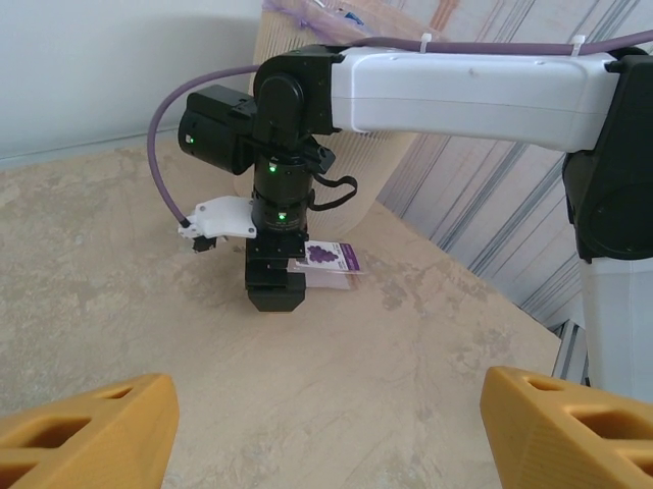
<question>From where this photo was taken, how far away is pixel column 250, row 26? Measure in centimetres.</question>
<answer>around 79 cm</answer>
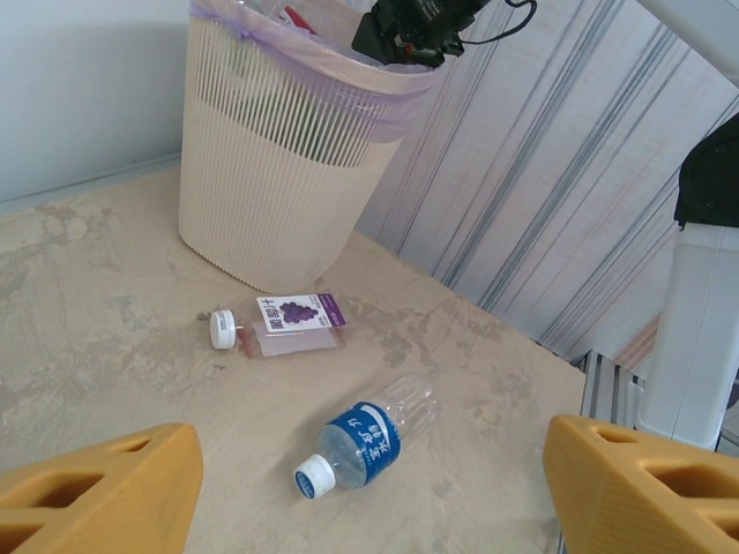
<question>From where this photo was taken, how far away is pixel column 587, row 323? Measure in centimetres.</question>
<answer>around 70 cm</answer>
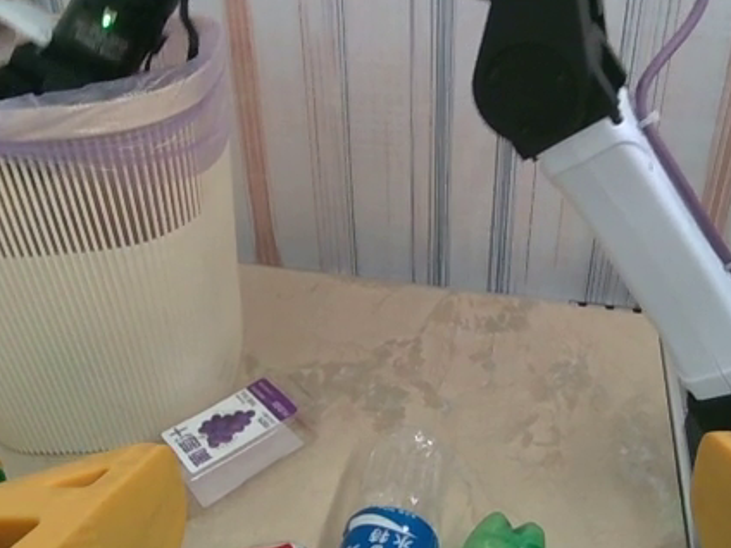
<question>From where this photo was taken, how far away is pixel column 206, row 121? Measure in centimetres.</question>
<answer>around 47 cm</answer>
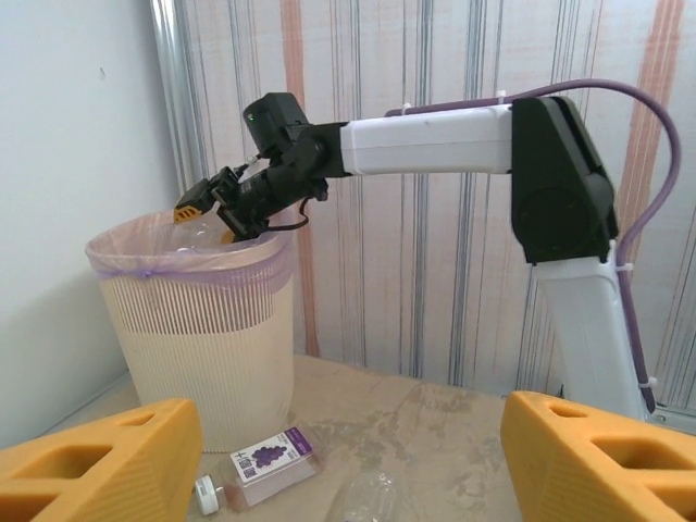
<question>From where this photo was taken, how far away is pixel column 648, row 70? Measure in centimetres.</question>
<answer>around 53 cm</answer>
